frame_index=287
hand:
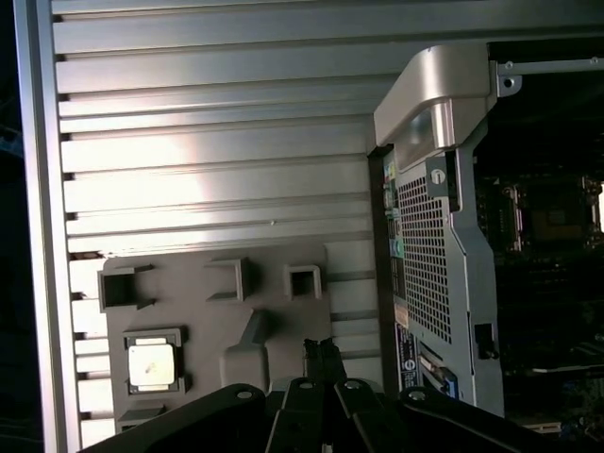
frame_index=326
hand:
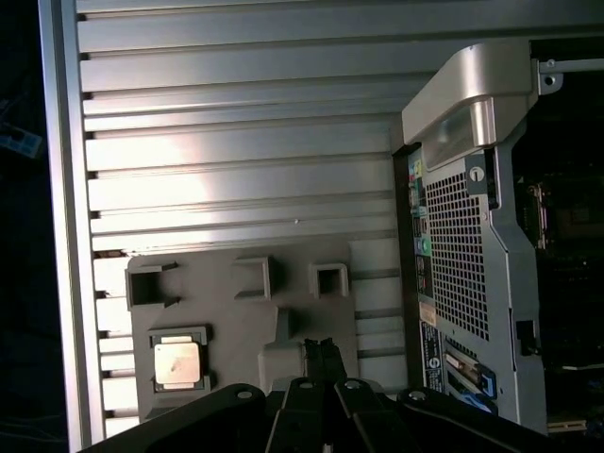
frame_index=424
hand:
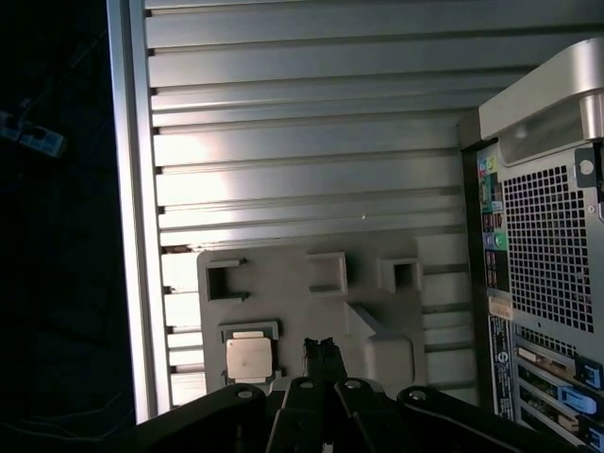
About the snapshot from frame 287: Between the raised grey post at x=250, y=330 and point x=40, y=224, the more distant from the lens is point x=40, y=224.
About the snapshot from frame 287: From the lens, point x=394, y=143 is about 12.6 in away.
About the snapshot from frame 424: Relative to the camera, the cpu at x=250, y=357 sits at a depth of 13.8 in.
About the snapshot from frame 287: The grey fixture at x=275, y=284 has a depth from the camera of 14.5 in.
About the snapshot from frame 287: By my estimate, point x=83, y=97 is 14.7 in from the camera.
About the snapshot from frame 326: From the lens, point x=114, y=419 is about 14.5 in away.
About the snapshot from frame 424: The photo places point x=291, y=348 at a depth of 14.5 in.
